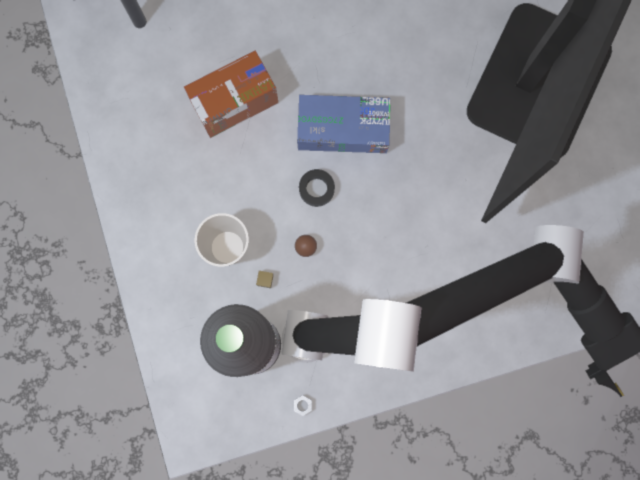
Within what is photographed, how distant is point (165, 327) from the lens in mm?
1209

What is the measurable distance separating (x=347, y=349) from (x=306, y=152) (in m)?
0.501

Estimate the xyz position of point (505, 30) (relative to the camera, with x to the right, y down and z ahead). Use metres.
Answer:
(0.293, -0.330, 1.271)

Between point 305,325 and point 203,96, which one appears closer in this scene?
point 305,325

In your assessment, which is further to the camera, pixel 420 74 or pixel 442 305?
pixel 420 74

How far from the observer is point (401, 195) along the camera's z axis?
4.069ft

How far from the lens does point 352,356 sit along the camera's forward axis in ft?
3.946

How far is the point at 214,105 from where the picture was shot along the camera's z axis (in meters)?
1.186

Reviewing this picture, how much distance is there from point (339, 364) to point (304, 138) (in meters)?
0.341

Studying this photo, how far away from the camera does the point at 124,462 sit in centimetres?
195.0

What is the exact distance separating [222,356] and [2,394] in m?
1.258

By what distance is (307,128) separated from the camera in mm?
1205

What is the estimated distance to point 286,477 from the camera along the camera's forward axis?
1.945m

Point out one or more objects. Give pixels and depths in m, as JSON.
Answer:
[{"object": "cube", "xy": [264, 279], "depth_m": 1.198}, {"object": "box", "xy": [343, 124], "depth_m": 1.206}]

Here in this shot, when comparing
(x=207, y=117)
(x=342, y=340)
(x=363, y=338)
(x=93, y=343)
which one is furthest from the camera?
(x=93, y=343)

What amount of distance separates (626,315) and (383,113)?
45.9cm

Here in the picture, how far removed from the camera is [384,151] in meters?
1.238

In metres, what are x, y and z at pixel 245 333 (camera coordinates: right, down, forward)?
(-0.086, 0.107, 0.926)
